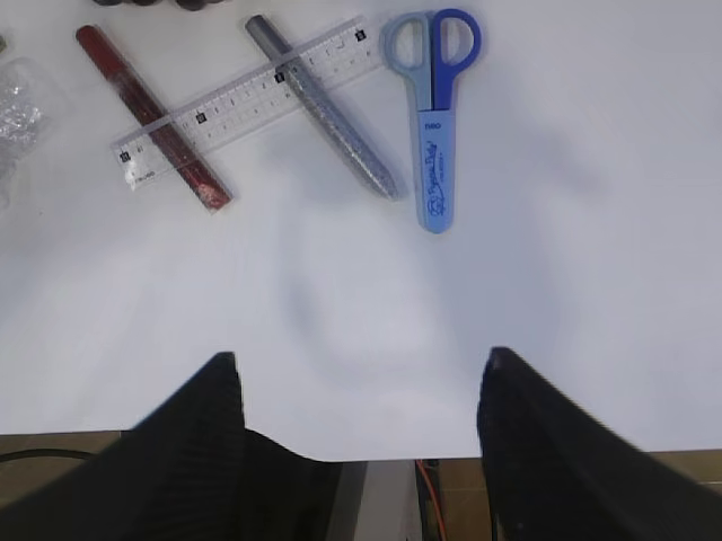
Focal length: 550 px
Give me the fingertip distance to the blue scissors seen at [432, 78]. 22.8cm.
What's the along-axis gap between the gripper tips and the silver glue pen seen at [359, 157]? 20.4cm.
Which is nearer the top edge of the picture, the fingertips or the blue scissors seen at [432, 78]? The blue scissors seen at [432, 78].
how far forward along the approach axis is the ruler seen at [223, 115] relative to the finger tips 21.8cm.
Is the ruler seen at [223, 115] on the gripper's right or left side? Left.
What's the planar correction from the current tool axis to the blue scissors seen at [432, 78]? Right: 4.6cm, up: 3.2cm.
